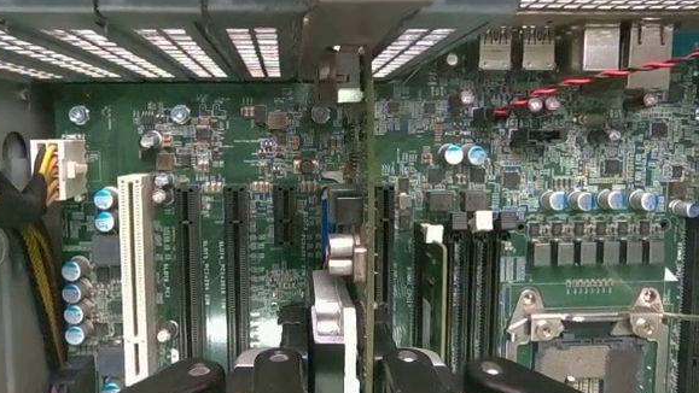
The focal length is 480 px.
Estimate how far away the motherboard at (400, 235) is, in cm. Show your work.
Actual size ≈ 27.4 cm
Endpoints: (63, 221), (683, 248)
Size in the image = √((683 − 63)² + (248 − 221)²) = 621 px
Distance from the camera = focal length × actual size / size in the image = 480 × 27.4 / 621 = 21.2 cm
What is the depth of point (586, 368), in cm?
21.2
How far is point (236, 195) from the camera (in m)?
0.193
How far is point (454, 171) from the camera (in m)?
0.205
